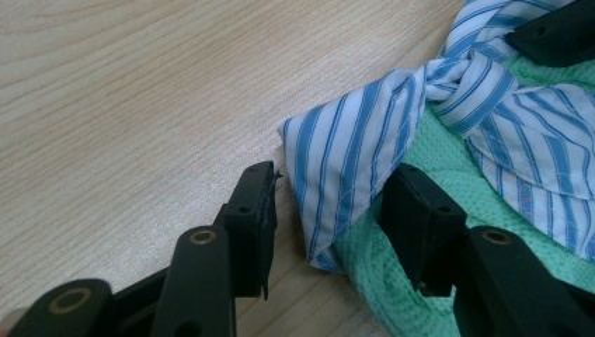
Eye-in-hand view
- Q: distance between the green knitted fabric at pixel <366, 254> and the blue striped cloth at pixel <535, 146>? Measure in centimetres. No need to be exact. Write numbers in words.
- seven centimetres
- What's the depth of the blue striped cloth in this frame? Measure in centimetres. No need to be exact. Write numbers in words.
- ten centimetres
